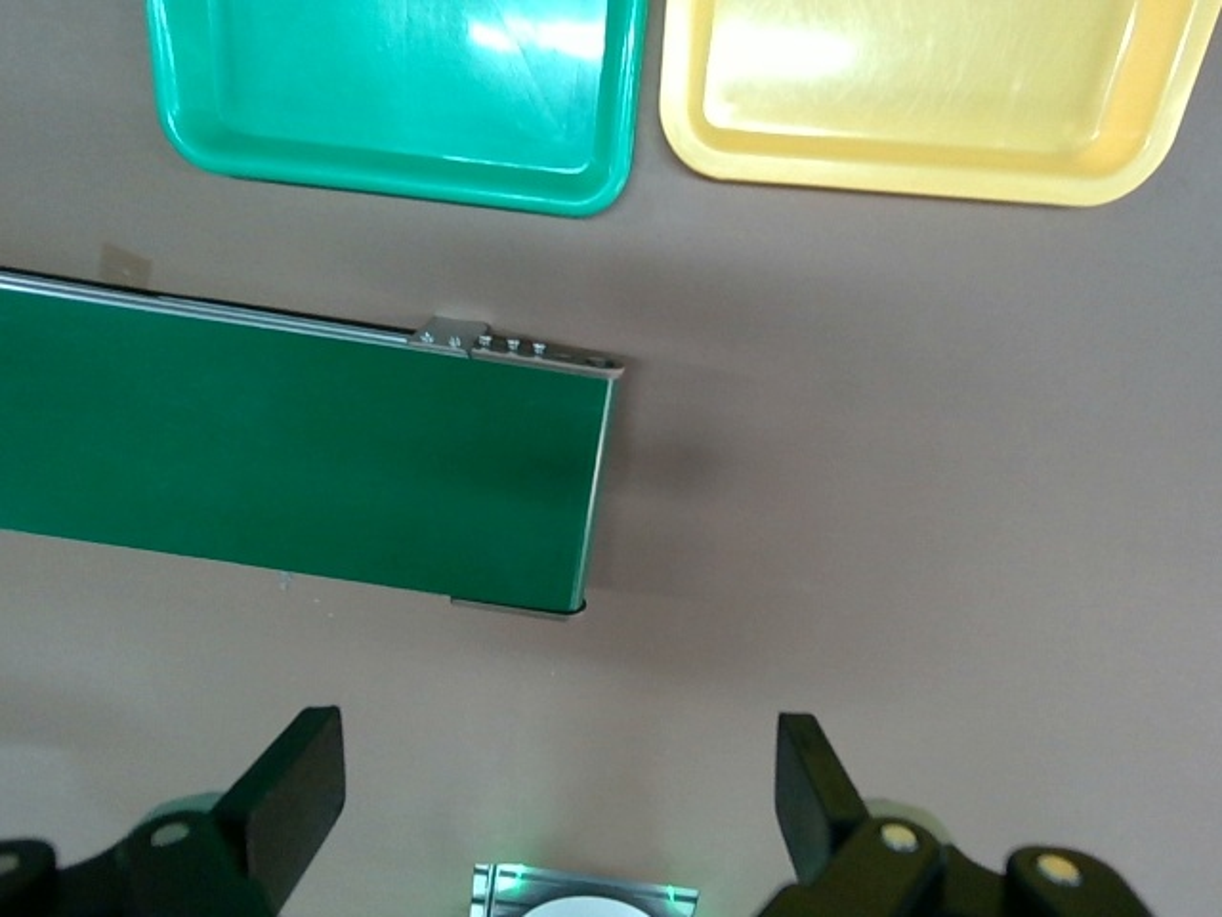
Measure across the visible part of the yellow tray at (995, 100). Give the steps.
True size ≈ 26.2 cm
Edge pixels: (661, 103), (1184, 103)
Size in pixels = 1184 − 661 = 523 px
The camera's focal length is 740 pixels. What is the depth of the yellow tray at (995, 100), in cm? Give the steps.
Depth = focal length × true size / size in pixels = 740 × 26.2 / 523 = 37.1 cm
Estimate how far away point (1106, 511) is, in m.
0.483
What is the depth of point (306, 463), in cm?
41.4
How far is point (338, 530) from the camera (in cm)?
43.0
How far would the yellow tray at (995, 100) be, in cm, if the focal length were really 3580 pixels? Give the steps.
Depth = focal length × true size / size in pixels = 3580 × 26.2 / 523 = 179.3 cm
